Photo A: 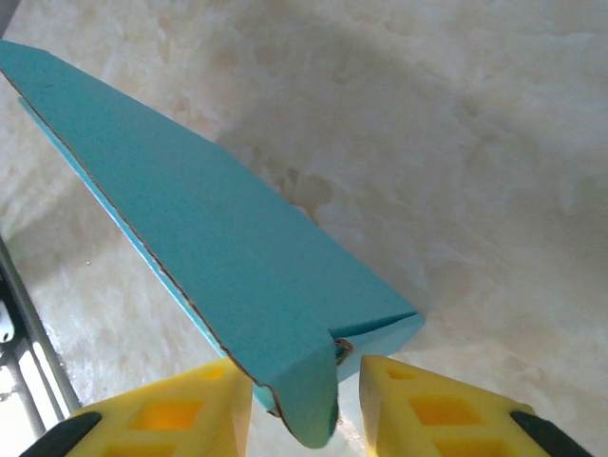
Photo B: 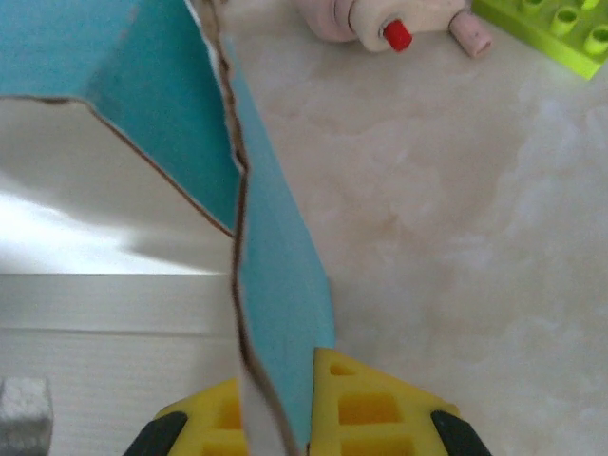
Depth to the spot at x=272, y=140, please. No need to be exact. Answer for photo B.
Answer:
7 inches
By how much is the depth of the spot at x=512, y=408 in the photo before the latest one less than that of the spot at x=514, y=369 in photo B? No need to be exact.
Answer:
3 inches
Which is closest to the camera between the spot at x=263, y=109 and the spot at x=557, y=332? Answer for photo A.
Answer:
The spot at x=557, y=332
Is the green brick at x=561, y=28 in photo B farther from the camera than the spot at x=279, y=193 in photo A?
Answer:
No
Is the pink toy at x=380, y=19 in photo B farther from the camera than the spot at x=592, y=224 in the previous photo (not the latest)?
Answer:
No
